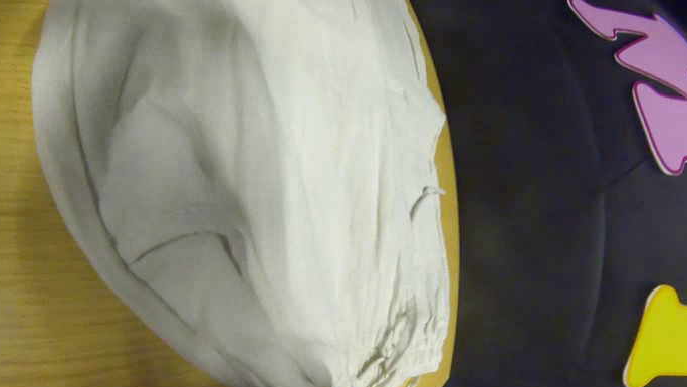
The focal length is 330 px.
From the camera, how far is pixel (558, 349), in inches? 14.3 inches
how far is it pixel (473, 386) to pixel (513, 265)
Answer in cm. 25.7 centimeters
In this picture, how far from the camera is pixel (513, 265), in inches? 17.8 inches
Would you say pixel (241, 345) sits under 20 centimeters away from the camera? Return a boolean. true
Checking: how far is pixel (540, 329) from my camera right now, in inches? 15.6 inches
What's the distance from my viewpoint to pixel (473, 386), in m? 0.449 meters
